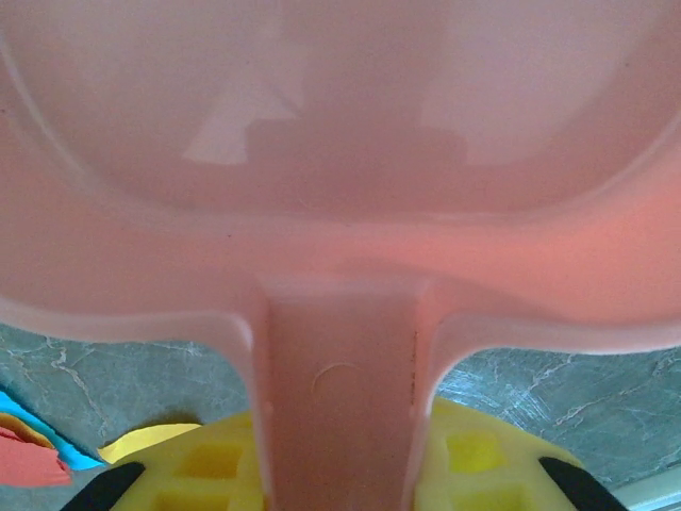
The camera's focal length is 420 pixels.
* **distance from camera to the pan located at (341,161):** 0.079 m
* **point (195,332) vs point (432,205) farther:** point (432,205)
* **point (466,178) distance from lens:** 0.079 m
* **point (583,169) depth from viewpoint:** 0.077 m
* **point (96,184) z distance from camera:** 0.079 m
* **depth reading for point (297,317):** 0.060 m
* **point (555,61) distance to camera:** 0.074 m
